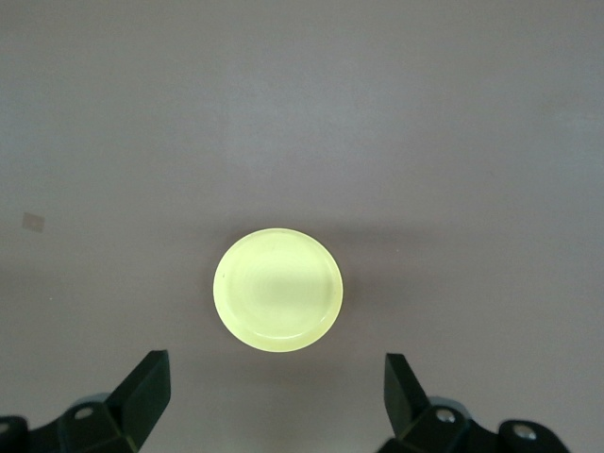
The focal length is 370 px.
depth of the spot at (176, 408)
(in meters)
around 0.572 meters

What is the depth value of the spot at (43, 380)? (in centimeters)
around 56.4 centimeters

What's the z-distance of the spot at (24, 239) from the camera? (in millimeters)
around 528 millimeters

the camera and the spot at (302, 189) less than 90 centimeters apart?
yes

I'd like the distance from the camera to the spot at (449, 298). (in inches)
around 21.3 inches

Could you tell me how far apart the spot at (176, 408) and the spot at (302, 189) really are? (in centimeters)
around 39.8 centimeters

